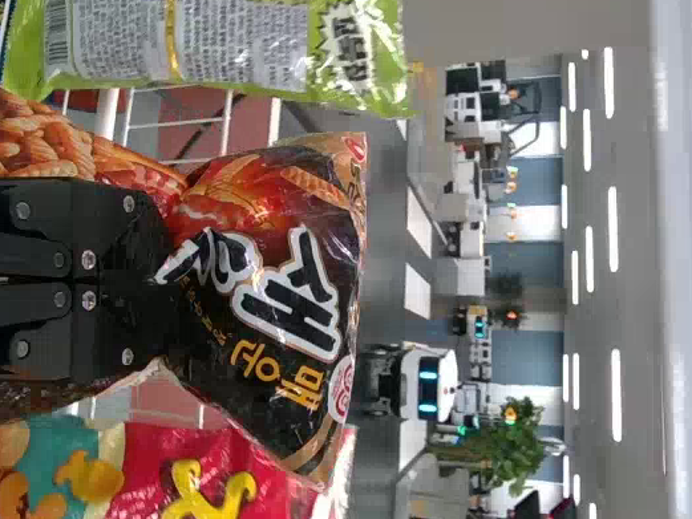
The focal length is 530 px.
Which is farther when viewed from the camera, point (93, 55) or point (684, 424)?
point (93, 55)

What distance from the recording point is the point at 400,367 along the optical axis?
165.54 inches

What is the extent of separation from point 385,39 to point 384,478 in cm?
512.2

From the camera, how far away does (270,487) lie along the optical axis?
0.254 metres

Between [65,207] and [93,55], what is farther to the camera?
[93,55]

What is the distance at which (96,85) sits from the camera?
30.1 centimetres

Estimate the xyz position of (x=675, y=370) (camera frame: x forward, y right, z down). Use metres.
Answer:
(0.239, 0.154, 0.052)

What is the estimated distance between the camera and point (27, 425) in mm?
232

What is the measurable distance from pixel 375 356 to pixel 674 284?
4300 mm

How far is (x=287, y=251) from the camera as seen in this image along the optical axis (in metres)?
0.156

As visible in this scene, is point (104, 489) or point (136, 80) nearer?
point (104, 489)

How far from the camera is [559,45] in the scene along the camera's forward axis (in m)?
2.182

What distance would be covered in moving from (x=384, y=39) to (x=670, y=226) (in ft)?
0.618

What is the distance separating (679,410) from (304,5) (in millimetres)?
284

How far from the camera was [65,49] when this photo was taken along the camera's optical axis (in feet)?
0.956

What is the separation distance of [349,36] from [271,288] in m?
0.206

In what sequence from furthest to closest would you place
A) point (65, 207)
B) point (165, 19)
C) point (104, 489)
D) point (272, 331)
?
point (165, 19) > point (104, 489) > point (272, 331) > point (65, 207)

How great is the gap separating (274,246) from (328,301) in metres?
0.023

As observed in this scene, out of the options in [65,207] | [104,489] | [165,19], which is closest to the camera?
[65,207]

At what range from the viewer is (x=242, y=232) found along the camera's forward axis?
15.8 centimetres

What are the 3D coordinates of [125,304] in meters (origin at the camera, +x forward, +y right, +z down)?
(0.143, -0.060, 0.012)

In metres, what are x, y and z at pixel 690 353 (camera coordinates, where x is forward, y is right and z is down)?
(0.238, 0.161, 0.044)

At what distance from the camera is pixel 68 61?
0.958 ft
